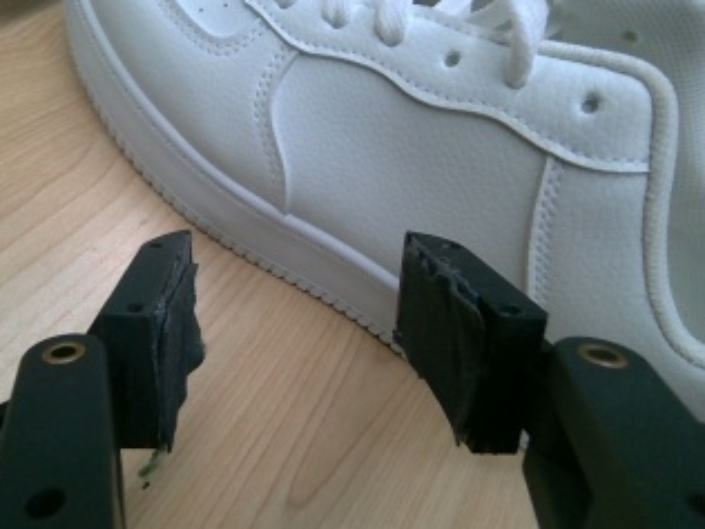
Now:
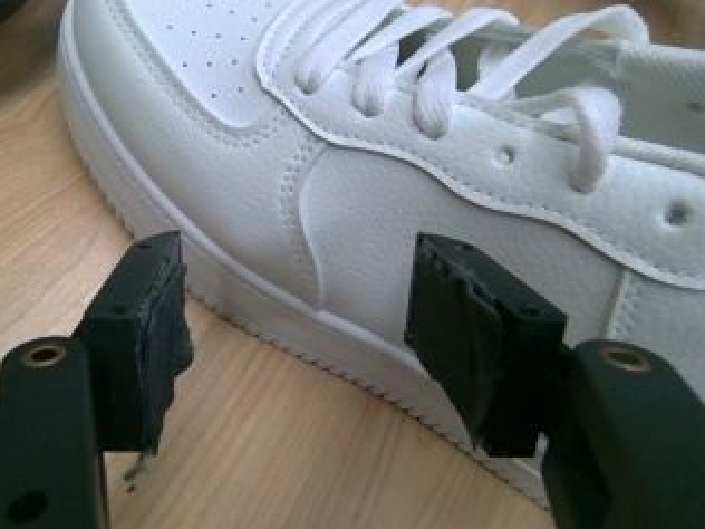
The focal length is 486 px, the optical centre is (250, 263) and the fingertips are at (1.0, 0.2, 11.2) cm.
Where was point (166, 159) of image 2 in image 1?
[155, 67]
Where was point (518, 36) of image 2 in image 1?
out of view
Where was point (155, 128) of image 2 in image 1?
[146, 38]
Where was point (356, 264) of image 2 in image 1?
[320, 166]
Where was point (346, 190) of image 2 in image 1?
[314, 96]
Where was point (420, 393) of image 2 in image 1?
[377, 305]
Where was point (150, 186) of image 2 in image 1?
[140, 95]
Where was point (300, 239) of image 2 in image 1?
[270, 141]
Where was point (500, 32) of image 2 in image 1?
out of view
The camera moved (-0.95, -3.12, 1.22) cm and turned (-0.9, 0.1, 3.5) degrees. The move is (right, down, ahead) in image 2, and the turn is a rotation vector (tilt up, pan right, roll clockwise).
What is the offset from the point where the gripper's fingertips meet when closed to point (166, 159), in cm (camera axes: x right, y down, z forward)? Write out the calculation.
Same point in image 1: (155, 67)
Lens distortion: small
Corrected for the turn = (155, 67) rotated by (0.9, -0.1, -3.5) degrees = (141, 64)
Shift in y = 64 - 159 = -95 px
Pixels from centre = 64 - 263 = -199 px
Depth = (focal length × move down - pixels from centre × move ahead) / shift = (486 × (-3.12) - (-199) × 1.22) / (-95) = (-1516.32 - (-242.78)) / (-95) = -1273.54 / (-95) = 13.4 cm
Right of the camera = (x - centre x) × depth / focal length = (166 - 250) × 13.4 / 486 = -2.3 cm
Down from the camera = (y - centre y) × depth / focal length = (159 - 263) × 13.4 / 486 = -2.9 cm
From the fingertips = (right, down, depth) - fingertips = (-2.3, -2.9, 13.4) - (1.0, 0.2, 11.2) = (-3.3, -3.1, 2.2) cm
Is that point where the fingertips would close? no
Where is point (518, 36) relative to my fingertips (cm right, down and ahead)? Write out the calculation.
Same point in image 1: out of view, so can't triangulate
Estimated depth ≈ 11.9 cm
Right of the camera = (x - centre x) × depth / focal length = (518 - 250) × 11.9 / 486 = 6.6 cm
Down from the camera = (y - centre y) × depth / focal length = (36 - 263) × 11.9 / 486 = -5.6 cm
From the fingertips = (right, down, depth) - fingertips = (6.6, -5.6, 11.9) - (1.0, 0.2, 11.2) = (5.6, -5.8, 0.7) cm
Is that point where the fingertips would close? no
